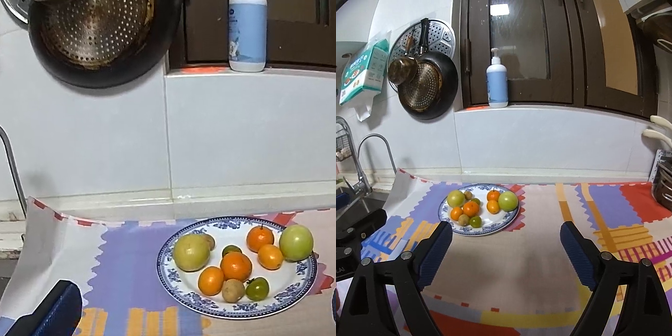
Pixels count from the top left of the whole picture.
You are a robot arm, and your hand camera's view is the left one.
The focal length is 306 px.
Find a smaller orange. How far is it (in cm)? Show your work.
Pixel: (211, 280)
Edge pixels: (205, 296), (215, 266)
Apparent span = sqrt((215 - 205)**2 + (296 - 266)**2) = 32 px
True span ~ 3.8 cm
Distance from the camera = focal length * true span / apparent span = 306 * 3.8 / 32 = 36.3 cm
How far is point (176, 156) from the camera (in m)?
0.482
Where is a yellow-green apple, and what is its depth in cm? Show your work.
Pixel: (192, 252)
Edge pixels: (172, 252), (209, 252)
Apparent span = 209 - 172 = 37 px
True span ~ 4.8 cm
Distance from the camera = focal length * true span / apparent span = 306 * 4.8 / 37 = 39.7 cm
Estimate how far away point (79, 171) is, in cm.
47.6
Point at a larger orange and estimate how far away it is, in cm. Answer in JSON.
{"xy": [237, 265], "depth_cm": 36.7}
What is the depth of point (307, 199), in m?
0.521
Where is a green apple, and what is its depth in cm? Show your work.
Pixel: (296, 241)
Edge pixels: (296, 224), (296, 261)
Apparent span = 261 - 224 = 37 px
True span ~ 5.1 cm
Distance from the camera = focal length * true span / apparent span = 306 * 5.1 / 37 = 42.2 cm
